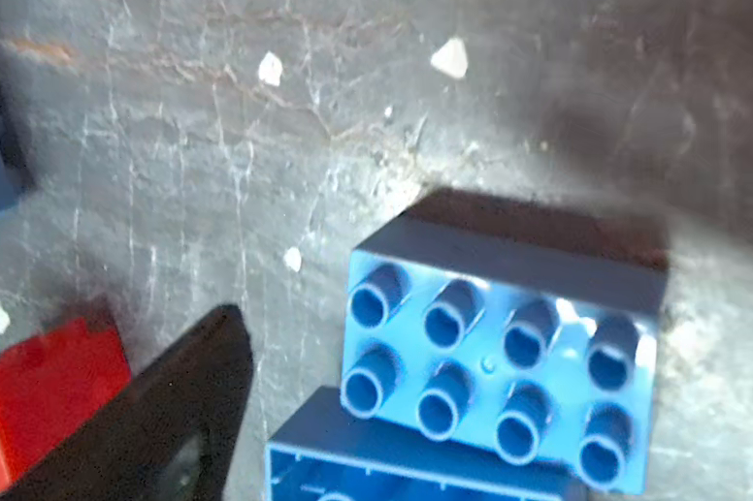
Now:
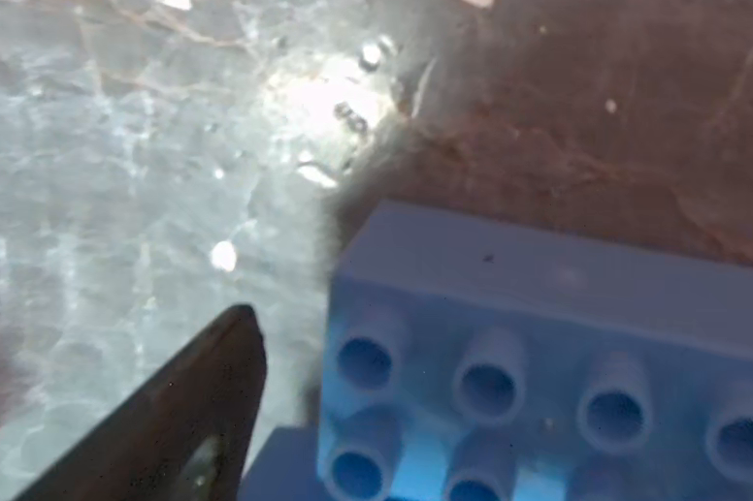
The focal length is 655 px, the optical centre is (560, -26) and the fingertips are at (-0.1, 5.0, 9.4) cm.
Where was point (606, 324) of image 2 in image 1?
[526, 290]
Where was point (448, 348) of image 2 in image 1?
[420, 301]
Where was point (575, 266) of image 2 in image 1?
[516, 257]
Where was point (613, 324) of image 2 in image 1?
[531, 290]
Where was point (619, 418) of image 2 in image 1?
[525, 351]
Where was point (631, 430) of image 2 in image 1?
[533, 361]
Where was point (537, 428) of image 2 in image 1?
[479, 365]
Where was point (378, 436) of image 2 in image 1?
[375, 363]
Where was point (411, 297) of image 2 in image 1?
[397, 266]
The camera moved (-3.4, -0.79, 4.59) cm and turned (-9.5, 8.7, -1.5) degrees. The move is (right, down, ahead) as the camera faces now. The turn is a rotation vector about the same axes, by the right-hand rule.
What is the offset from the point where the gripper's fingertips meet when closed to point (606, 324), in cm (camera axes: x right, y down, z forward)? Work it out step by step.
Same point in image 1: (526, 290)
Lens distortion: small
Without the rotation = (526, 290) rotated by (9.5, -8.7, 1.5) degrees = (423, 167)
Parallax in x = 423 - 606 = -183 px
Pixels from centre = 423 - 560 = -137 px
Depth = (focal length * move right - pixels from centre * move ahead) / parallax = (655 * (-3.4) - (-137) * 4.59) / (-183) = (-2227 - (-628.83)) / (-183) = -1598.17 / (-183) = 8.7 cm
Right of the camera: about 0.6 cm
Down from the camera: about 4.4 cm
Offset = (right, down, depth) - fingertips = (0.6, 4.4, 8.7) - (-0.1, 5.0, 9.4) = (0.7, -0.6, -0.7) cm
Between the fingers? yes
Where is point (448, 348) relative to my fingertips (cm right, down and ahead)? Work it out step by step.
Same point in image 1: (420, 301)
Lens distortion: small
Without the rotation = (420, 301) rotated by (9.5, -8.7, 1.5) degrees = (318, 181)
Parallax in y = 181 - 348 = -167 px
Pixels from centre = 181 - (-26) = 207 px
Depth = (focal length * move down - pixels from centre * move ahead) / parallax = (655 * (-0.79) - 207 * 4.59) / (-167) = (-517.45 - 950.13) / (-167) = -1467.58 / (-167) = 8.8 cm
Right of the camera: about -1.5 cm
Down from the camera: about 4.7 cm
Offset = (right, down, depth) - fingertips = (-1.5, 4.7, 8.8) - (-0.1, 5.0, 9.4) = (-1.4, -0.3, -0.6) cm
Between the fingers? yes
